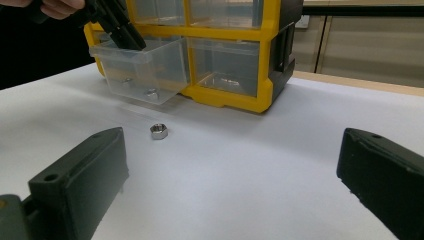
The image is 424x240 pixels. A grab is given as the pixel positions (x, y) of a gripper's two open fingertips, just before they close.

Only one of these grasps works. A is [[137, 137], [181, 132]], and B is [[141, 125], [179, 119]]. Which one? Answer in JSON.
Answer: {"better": "A", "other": "misses"}

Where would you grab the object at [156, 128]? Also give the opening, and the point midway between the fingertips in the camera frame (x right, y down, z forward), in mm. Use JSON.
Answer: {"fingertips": [[145, 135], [174, 132]], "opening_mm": 39, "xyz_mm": [-69, 19, 292]}

